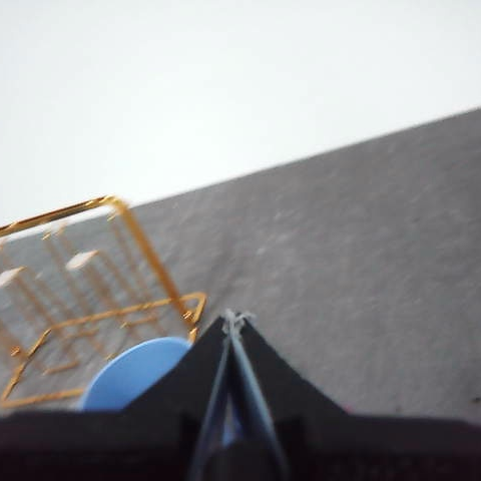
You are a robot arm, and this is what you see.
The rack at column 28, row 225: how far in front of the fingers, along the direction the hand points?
About 282 mm.
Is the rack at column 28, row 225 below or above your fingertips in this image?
Above.
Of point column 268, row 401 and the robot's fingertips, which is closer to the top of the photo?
The robot's fingertips.
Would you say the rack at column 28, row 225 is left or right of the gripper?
Left.
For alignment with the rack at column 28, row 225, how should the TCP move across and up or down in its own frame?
Left by 191 mm, then down by 69 mm.
